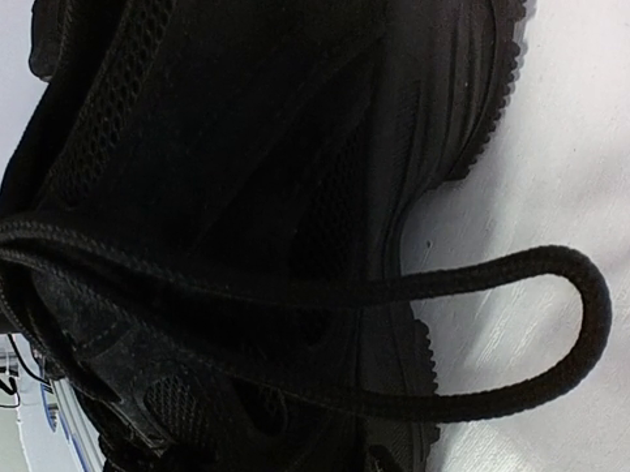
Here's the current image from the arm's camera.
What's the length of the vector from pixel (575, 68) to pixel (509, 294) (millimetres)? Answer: around 58 mm
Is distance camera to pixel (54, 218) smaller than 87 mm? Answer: yes
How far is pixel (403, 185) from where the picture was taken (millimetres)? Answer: around 95 mm
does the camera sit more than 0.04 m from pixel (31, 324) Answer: yes
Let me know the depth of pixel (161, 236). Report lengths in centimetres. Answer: around 6.8 cm
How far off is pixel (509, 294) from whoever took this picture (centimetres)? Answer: around 10.5 cm
